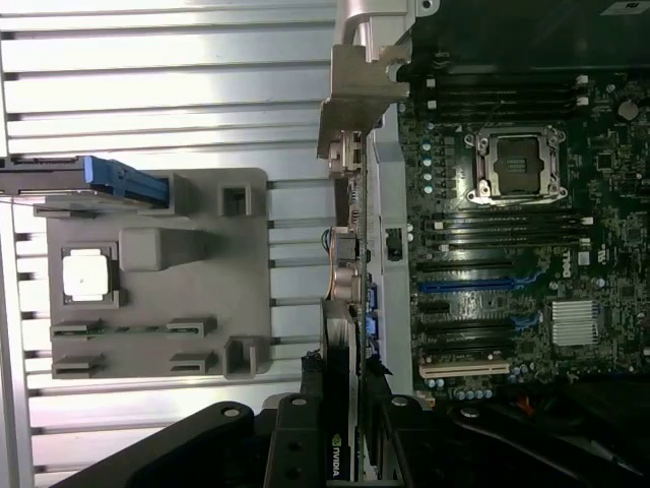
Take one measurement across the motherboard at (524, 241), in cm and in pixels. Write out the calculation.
Actual size ≈ 30.4 cm
Edges: (524, 75), (524, 383)
Apparent size = 383 − 75 = 308 px
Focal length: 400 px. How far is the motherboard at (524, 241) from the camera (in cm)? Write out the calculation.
Distance = focal length × actual size / apparent size = 400 × 30.4 / 308 = 39.5 cm
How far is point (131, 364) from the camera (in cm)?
39.8
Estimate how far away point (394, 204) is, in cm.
24.2
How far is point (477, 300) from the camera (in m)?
0.397
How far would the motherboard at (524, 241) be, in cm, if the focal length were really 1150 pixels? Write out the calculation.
Distance = focal length × actual size / apparent size = 1150 × 30.4 / 308 = 113.5 cm
